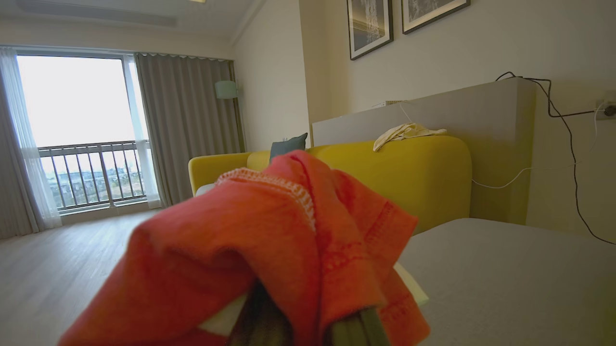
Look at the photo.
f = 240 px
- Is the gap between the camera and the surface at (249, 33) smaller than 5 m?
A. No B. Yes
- B
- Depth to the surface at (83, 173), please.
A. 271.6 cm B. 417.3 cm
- A
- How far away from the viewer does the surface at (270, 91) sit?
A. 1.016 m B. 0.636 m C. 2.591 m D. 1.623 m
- C
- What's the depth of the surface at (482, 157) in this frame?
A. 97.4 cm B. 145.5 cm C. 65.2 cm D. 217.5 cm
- A
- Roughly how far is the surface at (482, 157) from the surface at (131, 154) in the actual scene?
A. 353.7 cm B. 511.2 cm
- A
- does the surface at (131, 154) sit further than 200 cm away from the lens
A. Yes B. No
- A
